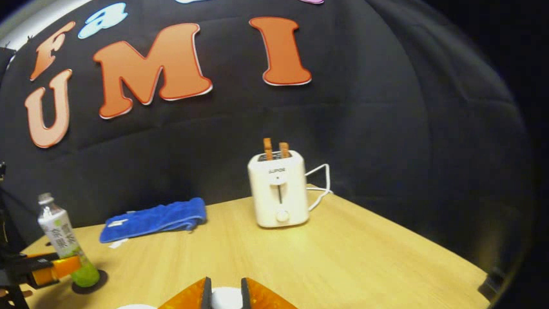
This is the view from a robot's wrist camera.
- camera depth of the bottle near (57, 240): 15.7 cm
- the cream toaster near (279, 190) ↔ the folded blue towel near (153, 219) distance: 38.4 cm
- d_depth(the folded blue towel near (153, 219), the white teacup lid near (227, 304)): 40.3 cm
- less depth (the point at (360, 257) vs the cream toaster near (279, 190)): the point at (360, 257)
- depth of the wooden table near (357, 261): 27.2 cm
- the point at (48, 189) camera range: 43.4 cm
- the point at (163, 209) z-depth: 55.4 cm
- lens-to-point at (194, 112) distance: 59.6 cm
